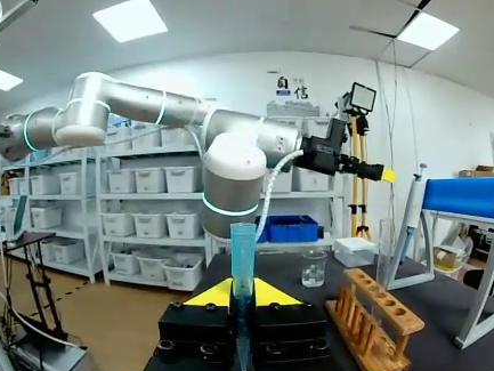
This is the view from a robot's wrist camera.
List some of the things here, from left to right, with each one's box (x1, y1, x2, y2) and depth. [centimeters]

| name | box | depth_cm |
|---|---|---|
| white storage bin | [30, 175, 60, 195] | 217.2 |
| white storage bin | [31, 207, 62, 229] | 216.4 |
| white storage bin | [51, 240, 84, 264] | 223.4 |
| white storage bin | [103, 212, 136, 237] | 207.0 |
| white storage bin | [107, 170, 136, 193] | 214.4 |
| white storage bin | [111, 250, 139, 275] | 213.1 |
| white storage bin | [133, 211, 167, 239] | 209.5 |
| white storage bin | [135, 168, 167, 193] | 213.3 |
| white storage bin | [137, 252, 165, 282] | 206.9 |
| white storage bin | [160, 128, 194, 147] | 207.9 |
| white storage bin | [163, 255, 203, 291] | 193.2 |
| white storage bin | [164, 167, 201, 193] | 209.7 |
| white storage bin | [165, 211, 201, 239] | 208.6 |
| white storage bin | [262, 170, 292, 193] | 194.6 |
| blue plastic bin | [266, 215, 319, 243] | 192.4 |
| white storage bin | [295, 168, 330, 192] | 195.4 |

